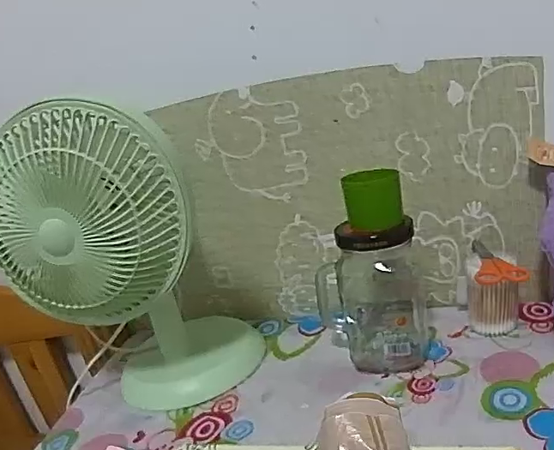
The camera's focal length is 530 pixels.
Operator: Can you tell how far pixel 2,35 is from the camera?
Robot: 64.2 centimeters.
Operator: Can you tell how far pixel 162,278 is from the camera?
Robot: 46.1 centimeters.
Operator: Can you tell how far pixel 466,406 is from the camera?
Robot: 40.6 centimeters.
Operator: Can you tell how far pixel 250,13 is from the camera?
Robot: 56.1 centimeters.
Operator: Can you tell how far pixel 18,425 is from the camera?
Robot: 83.9 centimeters.
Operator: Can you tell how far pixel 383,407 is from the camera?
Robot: 12.0 centimeters.
